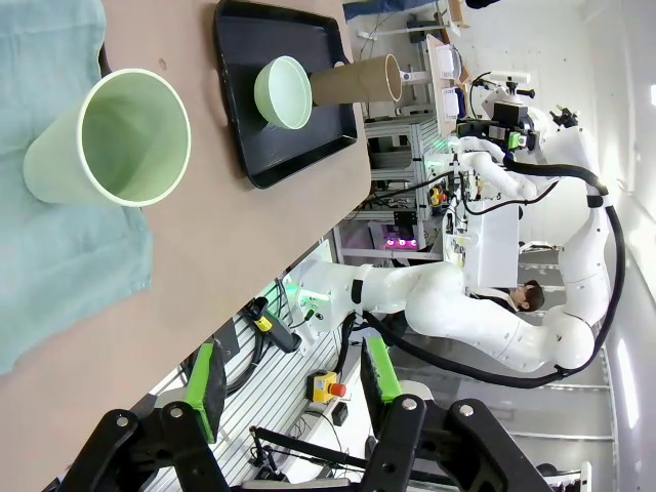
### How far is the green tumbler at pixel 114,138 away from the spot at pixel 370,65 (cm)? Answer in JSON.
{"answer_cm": 47}

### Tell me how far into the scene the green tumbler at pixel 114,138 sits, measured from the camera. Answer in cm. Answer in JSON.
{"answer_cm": 27}

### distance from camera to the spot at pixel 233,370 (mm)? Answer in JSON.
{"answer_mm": 737}

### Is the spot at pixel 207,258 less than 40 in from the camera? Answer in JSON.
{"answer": true}

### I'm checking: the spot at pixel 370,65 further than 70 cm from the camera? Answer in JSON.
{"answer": false}

